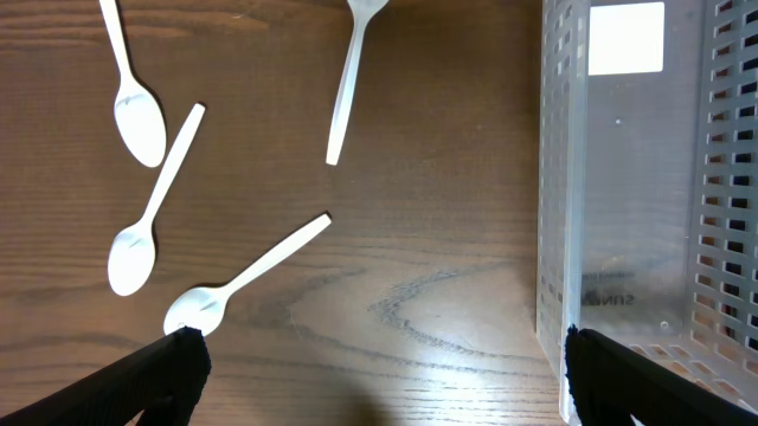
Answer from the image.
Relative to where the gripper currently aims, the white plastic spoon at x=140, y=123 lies 7.3 inches to the left and 0.2 inches up.
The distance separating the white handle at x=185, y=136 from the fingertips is 10.4 inches.
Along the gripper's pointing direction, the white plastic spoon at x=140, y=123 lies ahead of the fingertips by 8.8 inches.
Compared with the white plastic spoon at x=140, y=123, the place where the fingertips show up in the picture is lower.
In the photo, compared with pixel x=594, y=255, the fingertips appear lower.
